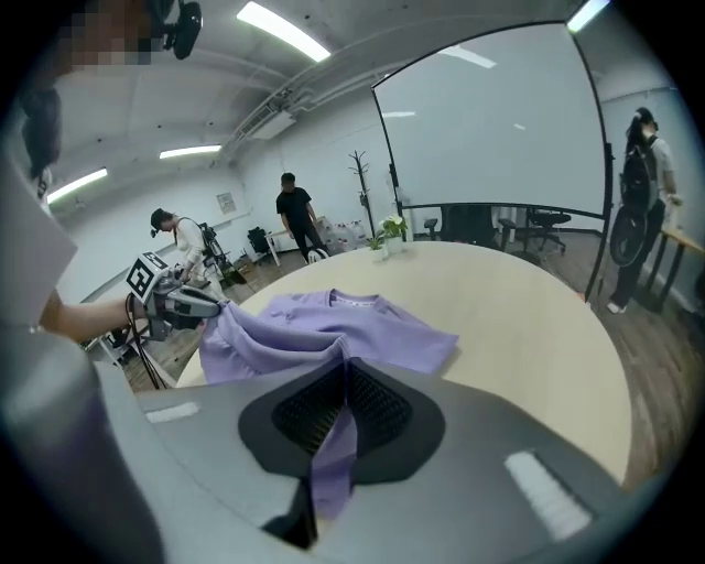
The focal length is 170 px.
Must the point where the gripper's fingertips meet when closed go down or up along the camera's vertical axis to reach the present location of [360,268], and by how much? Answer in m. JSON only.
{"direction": "up", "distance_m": 0.085}

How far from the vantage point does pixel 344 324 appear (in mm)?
285

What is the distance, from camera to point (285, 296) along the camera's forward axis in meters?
0.460

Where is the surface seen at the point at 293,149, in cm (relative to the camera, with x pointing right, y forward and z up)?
(-123.4, 305.6, 283.5)

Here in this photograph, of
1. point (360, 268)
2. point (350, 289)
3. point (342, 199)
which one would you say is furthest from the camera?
point (342, 199)

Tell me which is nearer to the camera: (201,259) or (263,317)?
(263,317)

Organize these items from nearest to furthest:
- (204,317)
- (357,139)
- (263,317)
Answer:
1. (204,317)
2. (263,317)
3. (357,139)

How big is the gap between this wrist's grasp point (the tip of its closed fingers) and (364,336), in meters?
0.165

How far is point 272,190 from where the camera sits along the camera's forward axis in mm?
3796

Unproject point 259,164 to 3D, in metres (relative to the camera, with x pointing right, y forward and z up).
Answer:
(-2.381, 3.605, 2.984)

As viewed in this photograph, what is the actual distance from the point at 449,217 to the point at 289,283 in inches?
55.71

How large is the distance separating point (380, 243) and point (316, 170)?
3357 mm

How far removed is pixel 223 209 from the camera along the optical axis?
12.270 feet

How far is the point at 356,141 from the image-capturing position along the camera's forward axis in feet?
8.234

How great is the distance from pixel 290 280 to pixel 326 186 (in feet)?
10.248

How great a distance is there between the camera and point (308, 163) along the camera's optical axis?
3083 millimetres

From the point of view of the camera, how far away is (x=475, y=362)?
7.63 inches

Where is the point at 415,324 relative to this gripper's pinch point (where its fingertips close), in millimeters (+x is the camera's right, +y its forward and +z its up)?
(122, 165, -29)

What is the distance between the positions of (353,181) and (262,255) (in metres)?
3.387

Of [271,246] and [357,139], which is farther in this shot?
[271,246]

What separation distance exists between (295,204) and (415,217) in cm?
206.5

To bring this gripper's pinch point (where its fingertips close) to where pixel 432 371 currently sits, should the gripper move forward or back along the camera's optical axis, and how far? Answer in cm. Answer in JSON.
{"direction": "forward", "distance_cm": 8.5}

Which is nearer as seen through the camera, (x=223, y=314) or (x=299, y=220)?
(x=223, y=314)

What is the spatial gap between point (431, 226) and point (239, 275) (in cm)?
205.7

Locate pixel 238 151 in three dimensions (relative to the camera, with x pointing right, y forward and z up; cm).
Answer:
(-314.5, 353.0, 357.3)

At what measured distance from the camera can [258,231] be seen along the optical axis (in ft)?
14.583

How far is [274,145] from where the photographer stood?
125.28 inches
